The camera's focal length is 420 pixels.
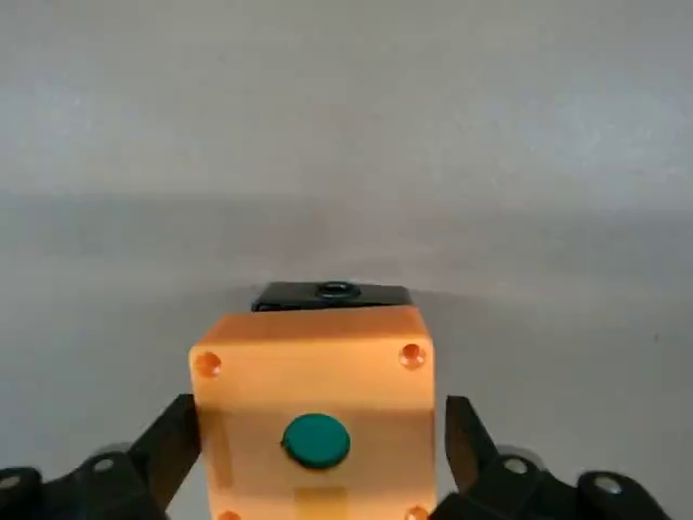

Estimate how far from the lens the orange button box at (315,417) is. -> 5.2 inches.
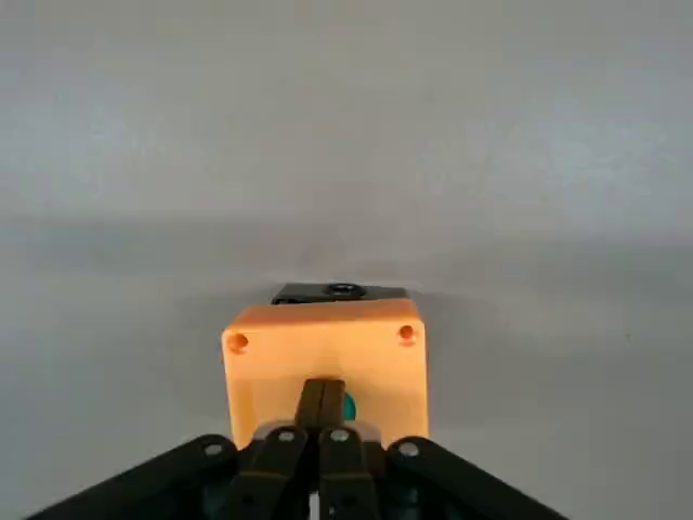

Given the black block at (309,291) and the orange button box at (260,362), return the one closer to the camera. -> The orange button box.
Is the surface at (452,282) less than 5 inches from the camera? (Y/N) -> N.
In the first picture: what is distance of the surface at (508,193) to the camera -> 7.7 inches.
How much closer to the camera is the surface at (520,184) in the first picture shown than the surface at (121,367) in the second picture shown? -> 2.0 inches.
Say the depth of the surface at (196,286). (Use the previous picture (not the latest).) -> 8.2 inches.
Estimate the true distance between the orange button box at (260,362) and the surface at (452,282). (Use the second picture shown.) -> 4.7 inches.
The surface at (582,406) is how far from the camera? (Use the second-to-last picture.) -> 8.5 inches.
